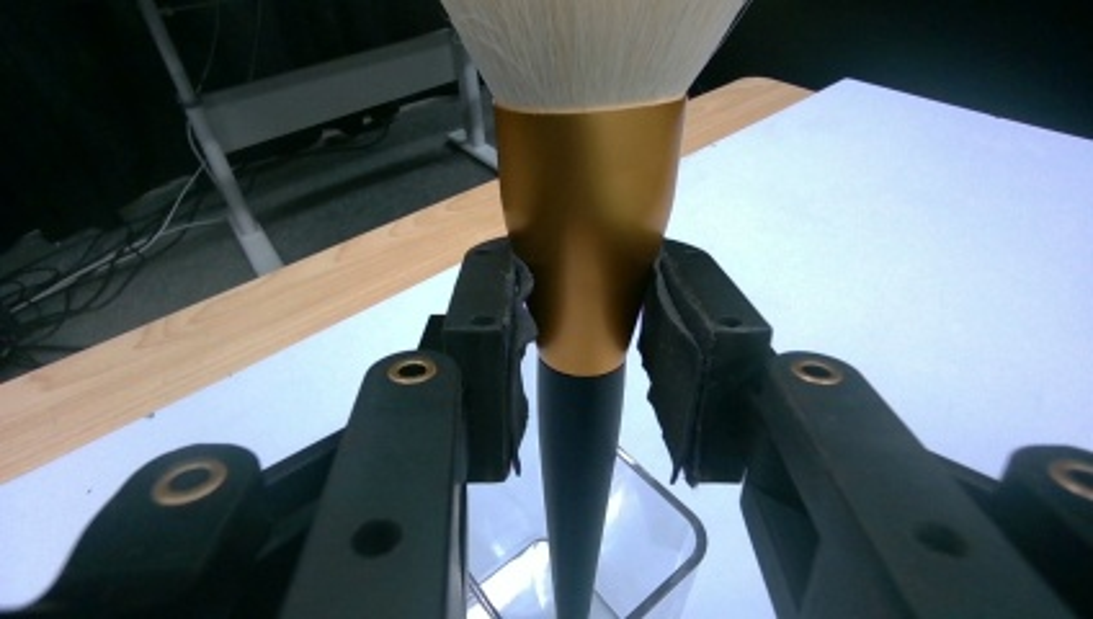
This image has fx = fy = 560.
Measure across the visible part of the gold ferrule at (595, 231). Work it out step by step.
Real size: about 4.5 cm
Endpoints: (590, 113), (601, 373)
Apparent size = sqrt((601 - 590)^2 + (373 - 113)^2) = 260 px
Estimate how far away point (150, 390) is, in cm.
28.9
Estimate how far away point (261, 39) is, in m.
1.45
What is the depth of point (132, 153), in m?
1.62
